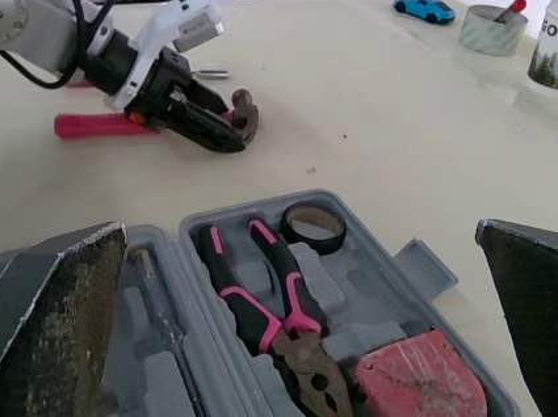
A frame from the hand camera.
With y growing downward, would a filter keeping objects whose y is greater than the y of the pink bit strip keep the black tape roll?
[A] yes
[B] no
B
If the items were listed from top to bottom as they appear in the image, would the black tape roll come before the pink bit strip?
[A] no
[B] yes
B
